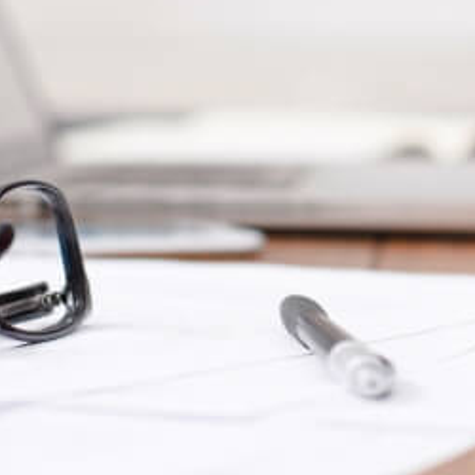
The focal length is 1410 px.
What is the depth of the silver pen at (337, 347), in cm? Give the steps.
Edge pixels: (280, 304), (392, 394)
Physical span parallel to the image plane ≈ 4.2 cm
Span in pixels = sqrt((392 - 280)^2 + (394 - 304)^2) = 144 px
Depth = focal length * physical span / span in pixels = 1410 * 4.2 / 144 = 41.1 cm
